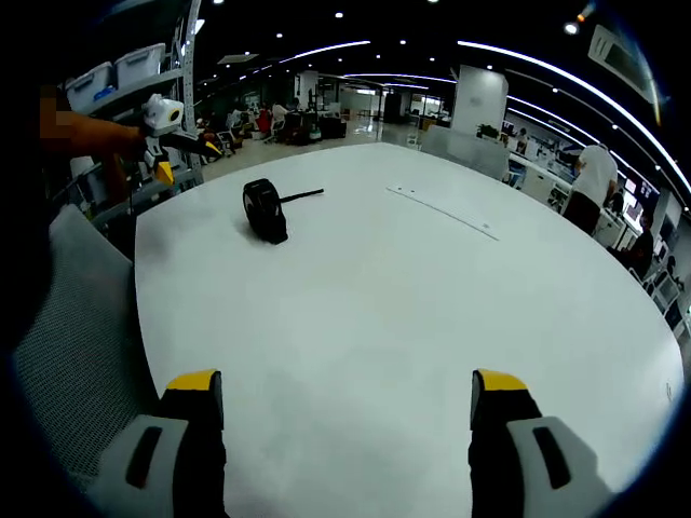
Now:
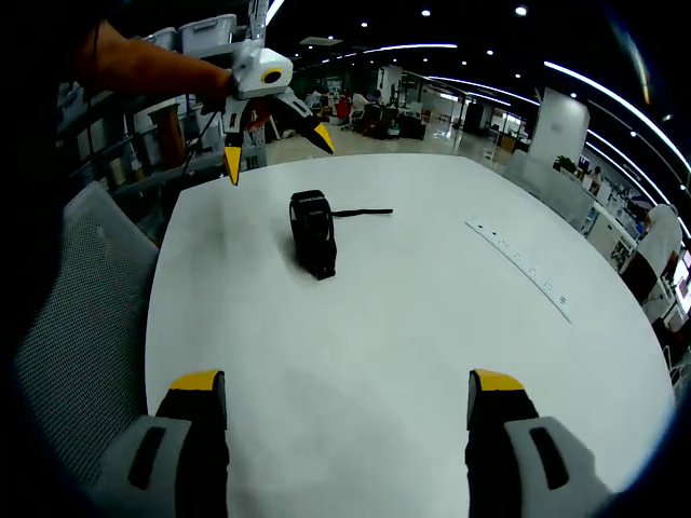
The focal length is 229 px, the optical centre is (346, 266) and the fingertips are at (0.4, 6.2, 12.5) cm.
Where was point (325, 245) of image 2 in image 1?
[276, 219]
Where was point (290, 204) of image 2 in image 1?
[244, 193]
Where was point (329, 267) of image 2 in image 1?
[283, 233]
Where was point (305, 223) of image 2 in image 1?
[259, 202]
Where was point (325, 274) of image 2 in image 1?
[280, 239]
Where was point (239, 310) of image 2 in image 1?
[210, 291]
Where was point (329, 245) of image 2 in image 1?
[280, 218]
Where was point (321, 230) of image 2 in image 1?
[272, 204]
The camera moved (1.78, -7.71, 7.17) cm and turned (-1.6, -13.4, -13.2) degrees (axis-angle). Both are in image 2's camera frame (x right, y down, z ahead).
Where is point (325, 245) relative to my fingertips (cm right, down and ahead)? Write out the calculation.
Match in image 1: (276, 219)
Lens distortion: too large to triangulate
Depth ~ 27.5 cm
Right of the camera = (x - centre x) * depth / focal length = (325 - 346) * 27.5 / 229 = -2.5 cm
Down from the camera = (y - centre y) * depth / focal length = (245 - 266) * 27.5 / 229 = -2.5 cm
From the fingertips = (right, down, depth) - fingertips = (-2.5, -2.5, 27.5) - (0.4, 6.2, 12.5) = (-2.9, -8.7, 15.0) cm
Would the fingertips close on that exact spot? no
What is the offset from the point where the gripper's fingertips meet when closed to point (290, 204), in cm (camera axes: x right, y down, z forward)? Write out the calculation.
Match in image 1: (244, 193)
Lens distortion: too large to triangulate
Depth ~ 29.5 cm
Right of the camera ~ -7.5 cm
Down from the camera ~ -8.3 cm
From the fingertips = (right, down, depth) - fingertips = (-7.5, -8.3, 29.5) - (0.4, 6.2, 12.5) = (-7.9, -14.5, 17.0) cm
Would the fingertips close on that exact spot? no
